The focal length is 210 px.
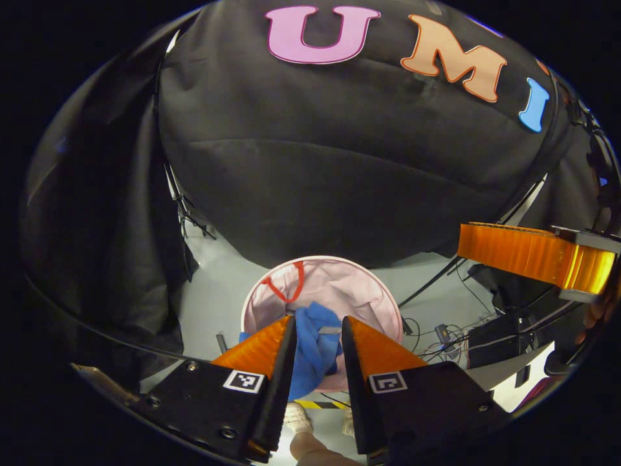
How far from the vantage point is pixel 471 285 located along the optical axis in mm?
724

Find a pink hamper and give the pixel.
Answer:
(361,285)

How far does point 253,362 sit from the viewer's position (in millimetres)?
77

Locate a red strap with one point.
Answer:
(301, 276)

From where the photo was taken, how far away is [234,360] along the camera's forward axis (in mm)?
76

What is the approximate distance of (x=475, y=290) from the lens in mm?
708

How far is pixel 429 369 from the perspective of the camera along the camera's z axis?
54 mm

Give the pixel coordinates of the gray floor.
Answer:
[212,304]

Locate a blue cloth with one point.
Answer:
(314, 347)
